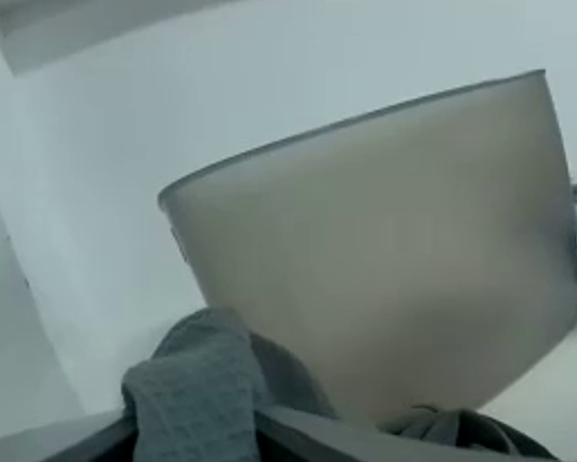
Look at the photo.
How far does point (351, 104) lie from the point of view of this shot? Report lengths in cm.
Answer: 62.6
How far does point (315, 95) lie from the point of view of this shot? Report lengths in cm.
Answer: 60.3
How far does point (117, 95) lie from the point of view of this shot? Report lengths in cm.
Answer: 48.6
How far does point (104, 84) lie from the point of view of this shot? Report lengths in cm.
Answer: 47.9
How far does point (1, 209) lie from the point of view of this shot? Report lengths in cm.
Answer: 26.9
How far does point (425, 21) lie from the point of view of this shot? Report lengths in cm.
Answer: 70.4
